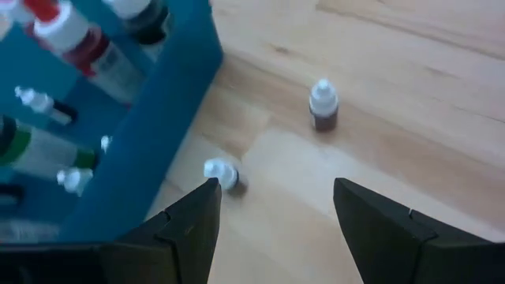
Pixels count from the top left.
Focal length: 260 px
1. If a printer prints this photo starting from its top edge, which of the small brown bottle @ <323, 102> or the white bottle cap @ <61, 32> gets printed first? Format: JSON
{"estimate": "the white bottle cap"}
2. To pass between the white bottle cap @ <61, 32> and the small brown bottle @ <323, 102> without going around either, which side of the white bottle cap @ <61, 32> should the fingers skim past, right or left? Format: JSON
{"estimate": "right"}
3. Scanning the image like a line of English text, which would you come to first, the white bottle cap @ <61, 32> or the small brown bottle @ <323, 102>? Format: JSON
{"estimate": "the white bottle cap"}
